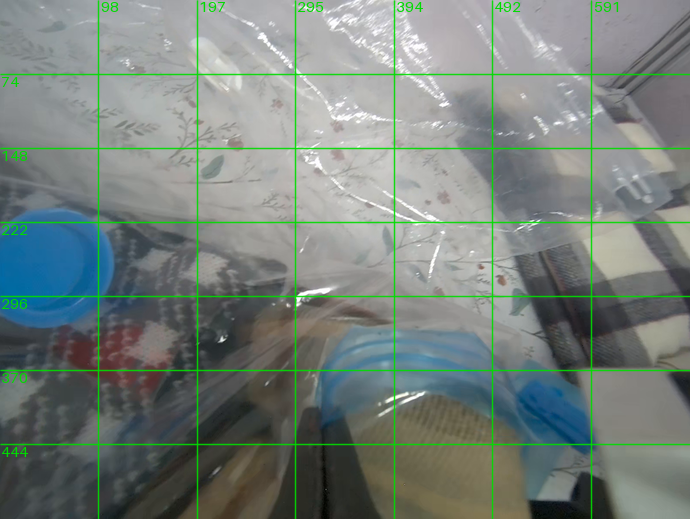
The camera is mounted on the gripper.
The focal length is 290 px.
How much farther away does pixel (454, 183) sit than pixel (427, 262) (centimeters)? 5.2
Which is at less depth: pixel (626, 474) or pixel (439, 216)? pixel (626, 474)
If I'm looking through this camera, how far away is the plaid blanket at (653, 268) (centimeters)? 31.1
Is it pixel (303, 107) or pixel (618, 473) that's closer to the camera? pixel (618, 473)
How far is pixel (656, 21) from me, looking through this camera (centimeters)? 49.8
